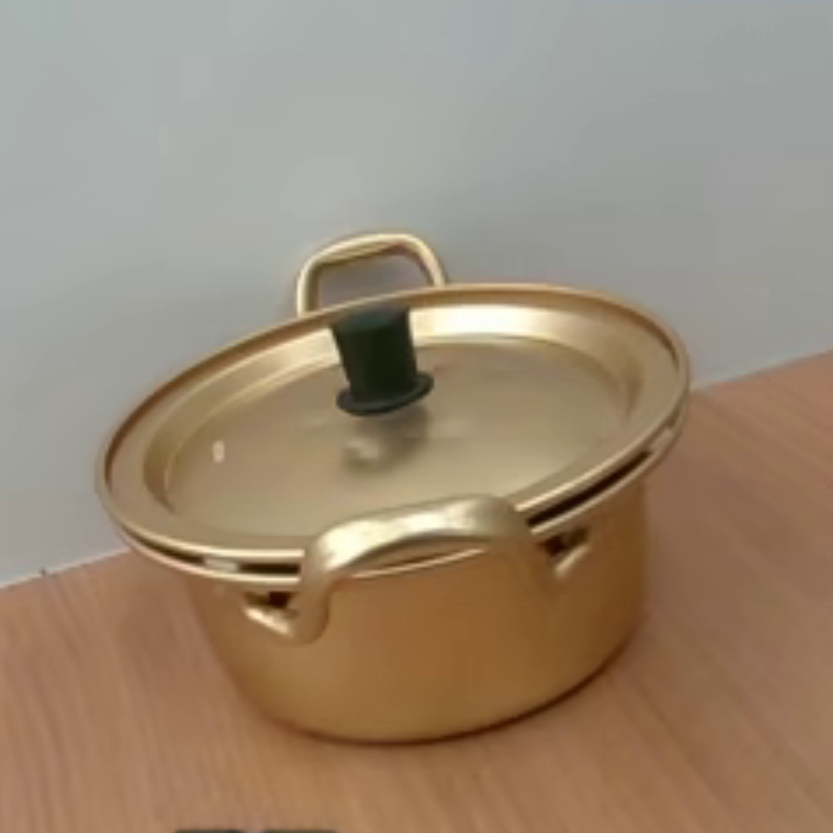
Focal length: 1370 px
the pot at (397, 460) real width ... 16.1cm.
